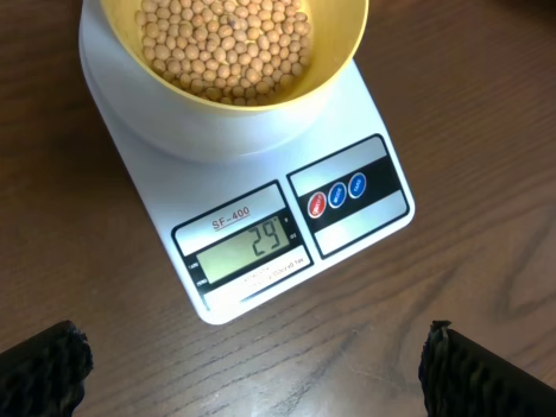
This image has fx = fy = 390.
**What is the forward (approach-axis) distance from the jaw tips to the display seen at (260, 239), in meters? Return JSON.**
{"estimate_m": 0.125}

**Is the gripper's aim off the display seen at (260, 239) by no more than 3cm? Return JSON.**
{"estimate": false}

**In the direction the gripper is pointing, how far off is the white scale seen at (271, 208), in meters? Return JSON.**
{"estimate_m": 0.133}

